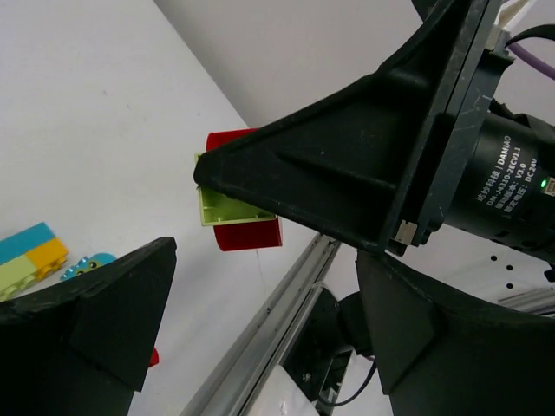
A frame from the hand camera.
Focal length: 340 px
[INFO] the lego seen at column 48, row 256 offset from the fingertips along pointing direction (inches): 3.3
[INFO] sideways move to the lego seen at column 48, row 256 (inches; use signs: + is right): -8.2
